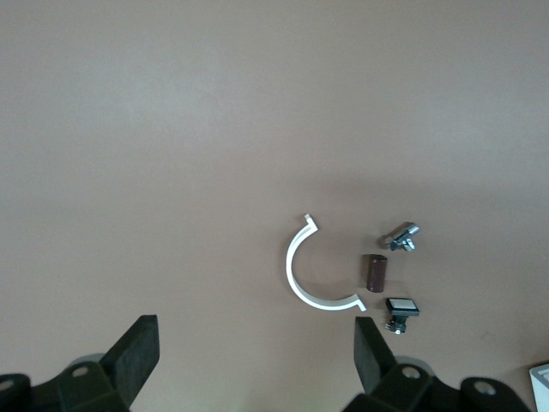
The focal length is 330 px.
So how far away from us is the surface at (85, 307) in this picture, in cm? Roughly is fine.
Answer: 61 centimeters
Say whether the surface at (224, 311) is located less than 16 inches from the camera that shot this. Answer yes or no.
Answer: no
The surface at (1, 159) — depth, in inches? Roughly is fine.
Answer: 22 inches
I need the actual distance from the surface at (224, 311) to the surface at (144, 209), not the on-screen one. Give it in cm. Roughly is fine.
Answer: 23 centimeters
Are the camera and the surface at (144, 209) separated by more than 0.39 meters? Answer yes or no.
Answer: yes
